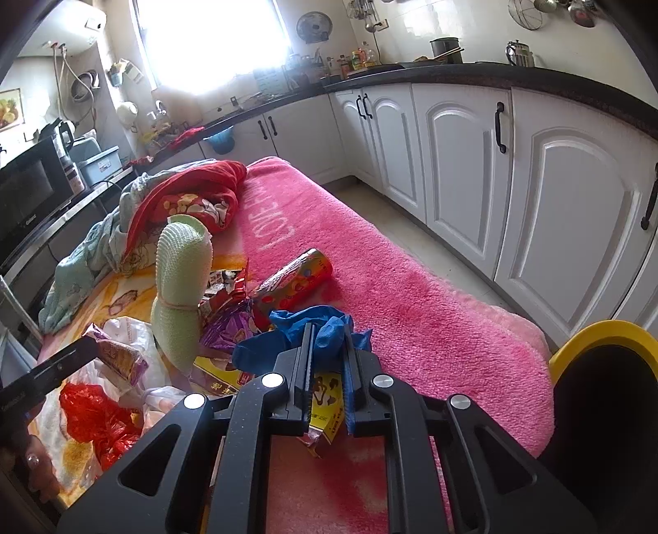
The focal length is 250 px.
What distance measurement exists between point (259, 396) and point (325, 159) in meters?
1.651

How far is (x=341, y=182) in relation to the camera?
5.394 feet

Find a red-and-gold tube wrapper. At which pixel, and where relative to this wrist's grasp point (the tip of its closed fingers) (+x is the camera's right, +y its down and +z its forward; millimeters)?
[296,277], offset (-26, -30, 81)

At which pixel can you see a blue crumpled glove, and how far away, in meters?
(330, 337), 0.103 meters

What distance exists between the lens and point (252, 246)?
1.029 ft

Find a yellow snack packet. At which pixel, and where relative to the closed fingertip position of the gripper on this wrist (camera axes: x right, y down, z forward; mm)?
[325, 403], offset (-2, 34, -9)

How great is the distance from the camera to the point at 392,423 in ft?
0.199

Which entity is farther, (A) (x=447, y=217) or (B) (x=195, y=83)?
(B) (x=195, y=83)

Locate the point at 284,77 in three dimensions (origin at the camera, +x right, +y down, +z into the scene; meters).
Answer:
(-0.332, -1.504, 1.525)

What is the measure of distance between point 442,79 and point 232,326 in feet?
2.463

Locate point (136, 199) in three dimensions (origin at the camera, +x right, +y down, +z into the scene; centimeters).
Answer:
(-40.3, -14.8, 40.6)

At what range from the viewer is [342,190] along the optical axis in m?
1.655

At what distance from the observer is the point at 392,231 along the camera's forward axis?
1.199 m

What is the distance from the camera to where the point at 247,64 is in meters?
1.405

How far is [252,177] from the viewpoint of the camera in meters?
0.566

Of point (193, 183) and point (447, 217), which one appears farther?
point (447, 217)

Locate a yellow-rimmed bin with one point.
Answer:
(596, 333)

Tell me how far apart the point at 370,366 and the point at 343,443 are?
0.244 ft

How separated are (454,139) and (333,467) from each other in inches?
31.20

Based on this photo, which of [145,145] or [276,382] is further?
[145,145]

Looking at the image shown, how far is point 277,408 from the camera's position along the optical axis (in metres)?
0.070
